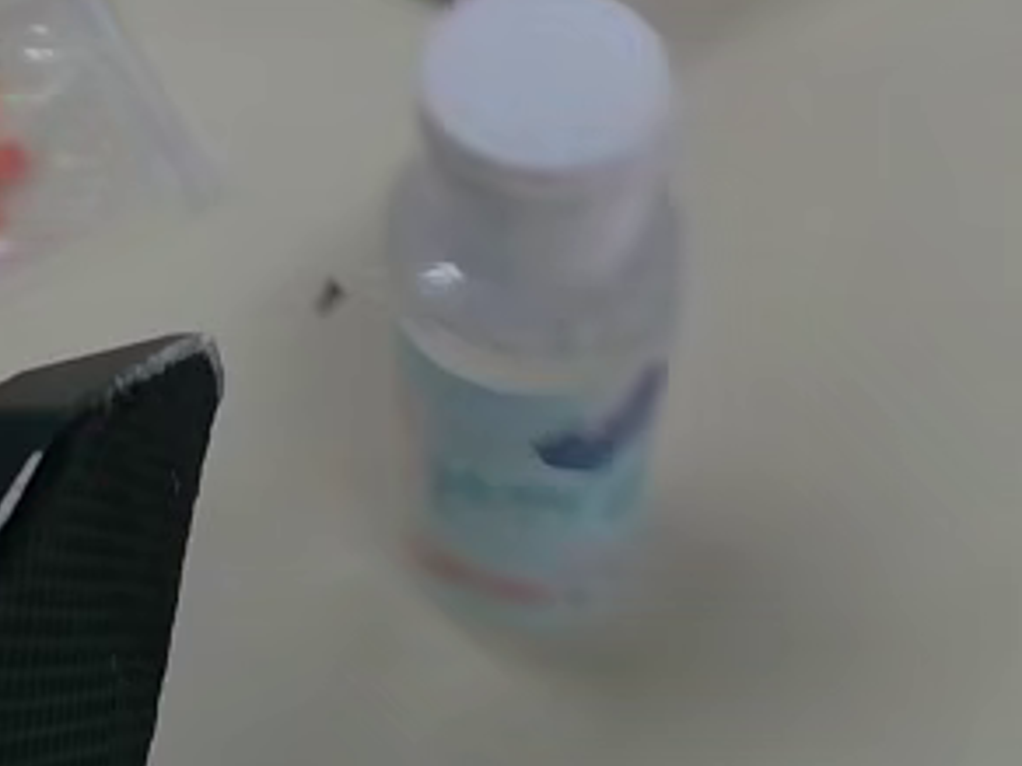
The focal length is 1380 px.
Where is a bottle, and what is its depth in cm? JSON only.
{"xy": [537, 225], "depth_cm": 12.8}
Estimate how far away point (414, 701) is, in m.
0.190
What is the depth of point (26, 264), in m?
0.231
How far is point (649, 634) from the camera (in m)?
0.195
